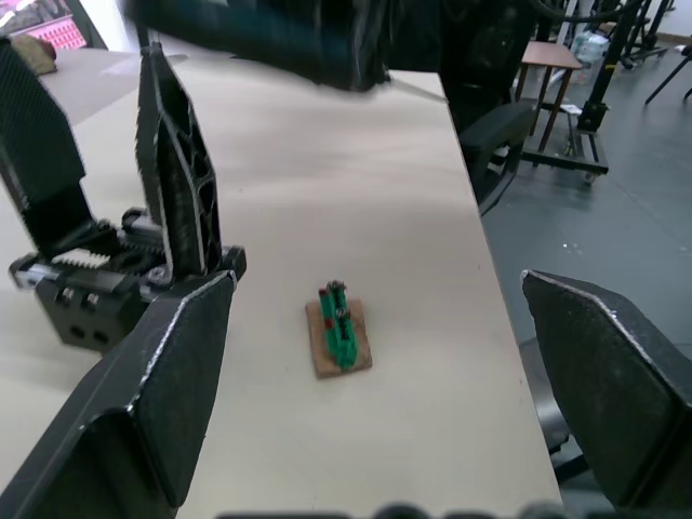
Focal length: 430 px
What's the z-distance of the surface at <189, 180> from the camera (mm)? Answer: approx. 131 mm
Give me the range from the camera to the surface at <491, 336>. Measure in mm. Answer: approx. 221 mm
What depth would a depth sensor at the camera report for the surface at <136, 218> (mm)? Answer: approx. 180 mm
How far away does the surface at <503, 37> sit from the point where this was shot (mm)? Answer: approx. 889 mm
How far does the camera sit from the surface at <144, 301> (mm)? Answer: approx. 148 mm
Which would the camera see as farther away: the surface at <69, 263> or the surface at <187, 119>? Answer: the surface at <69, 263>
